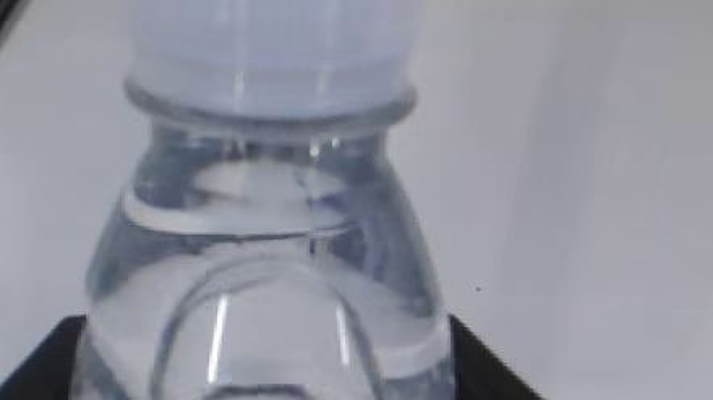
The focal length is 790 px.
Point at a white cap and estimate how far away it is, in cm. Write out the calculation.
Location: (274, 12)
Edges: (133, 9), (417, 16)
Size in the image = √((417 − 133)² + (16 − 9)²) = 284 px
Physical size ≈ 9.7 cm
Depth = focal length × physical size ÷ size in the image = 790 × 9.7 ÷ 284 = 27.0 cm
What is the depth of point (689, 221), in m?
0.286
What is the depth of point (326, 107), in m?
0.281
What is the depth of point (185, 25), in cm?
27.5
